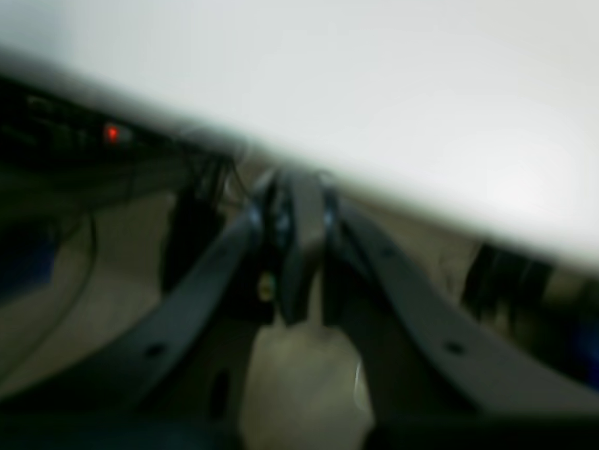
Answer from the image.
Judging from the image, how far is the surface at (335,11) from the surface at (457,175)? (in centimeters) Answer: 7.6 centimetres
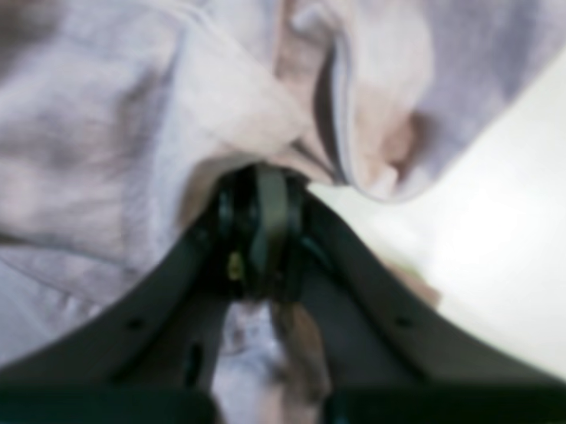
Judging from the image, how far is the surface at (302,199) from the surface at (553,271)? (in centimeters) Answer: 7.7 centimetres
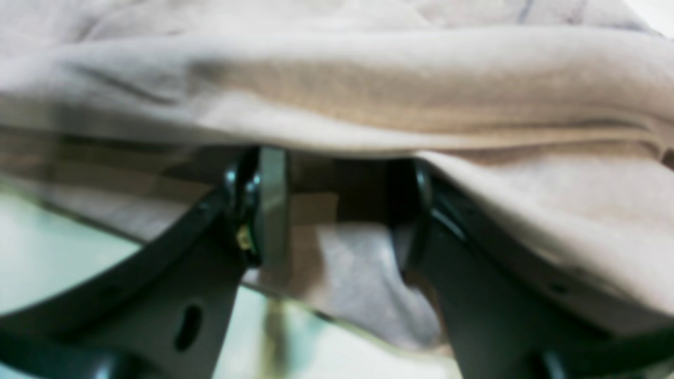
Judging from the image, how far is the surface at (175,236) from the surface at (45,351)? (in centimeters) Answer: 3.1 centimetres
